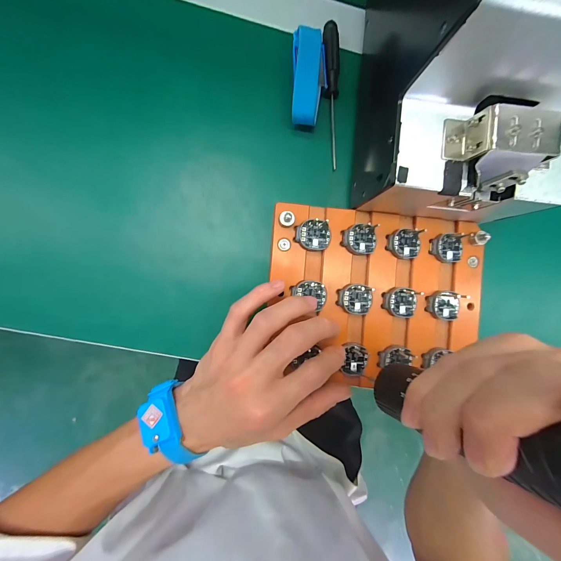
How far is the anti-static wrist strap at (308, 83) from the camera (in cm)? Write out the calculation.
Edges: (309, 27), (308, 127)
Actual span ≈ 8.2 cm
Span in the image = √((309 - 308)² + (127 - 27)²) = 100 px
Focal length ≈ 280 px
Depth = focal length × actual span / span in the image = 280 × 8.2 / 100 = 23.0 cm
